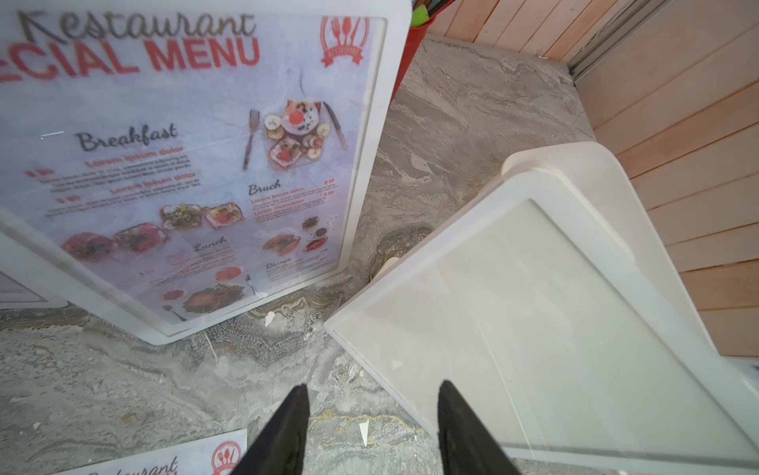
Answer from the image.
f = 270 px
Check whether the end effector's approach axis comes within 4 cm of the white menu holder seen at (536, 305). True or false?
false
